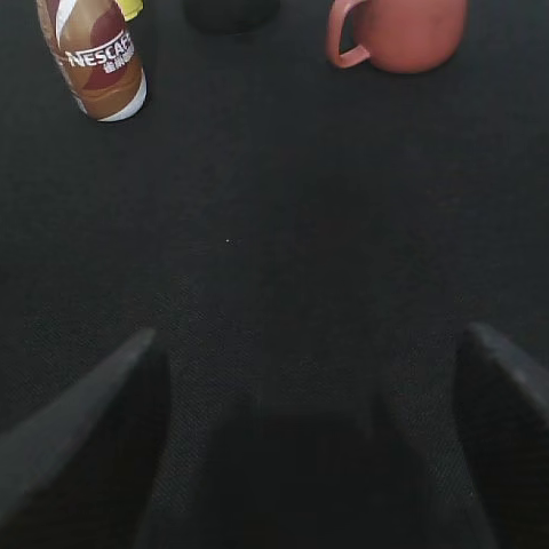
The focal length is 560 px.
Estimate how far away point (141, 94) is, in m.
0.367
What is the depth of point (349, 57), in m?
0.382
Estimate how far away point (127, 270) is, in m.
0.299
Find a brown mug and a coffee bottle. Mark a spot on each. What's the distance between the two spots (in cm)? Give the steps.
Brown mug: at (403, 31), depth ≈ 35.6 cm
Coffee bottle: at (94, 56), depth ≈ 32.4 cm
Difference across the image ≈ 18.4 cm
Depth difference = 35.6 − 32.4 = 3.2 cm
Total distance = √(difference across the image² + depth difference²) = √(18.4² + 3.2²) = 18.7 cm
